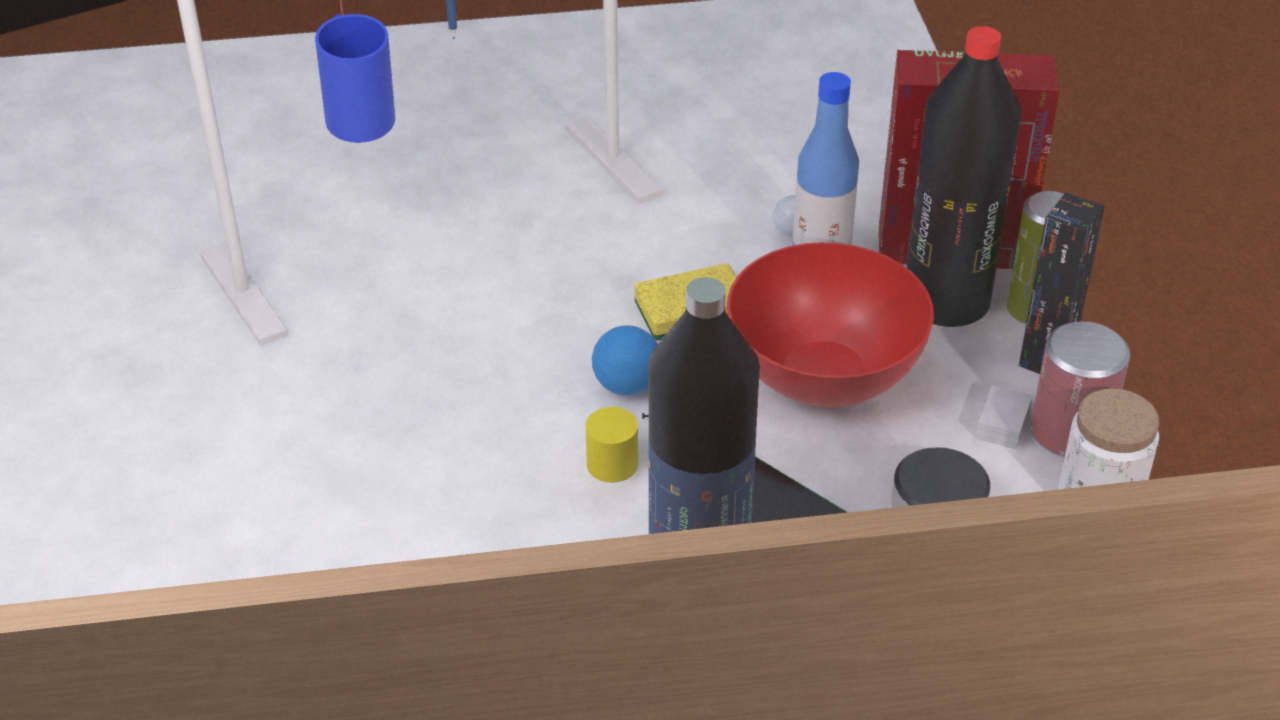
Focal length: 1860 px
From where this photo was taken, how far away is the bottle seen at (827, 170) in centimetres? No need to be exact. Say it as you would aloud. one hundred eighty centimetres
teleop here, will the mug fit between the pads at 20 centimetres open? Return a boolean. true
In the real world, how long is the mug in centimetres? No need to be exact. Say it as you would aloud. twelve centimetres
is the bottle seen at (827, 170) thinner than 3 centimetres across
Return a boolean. false
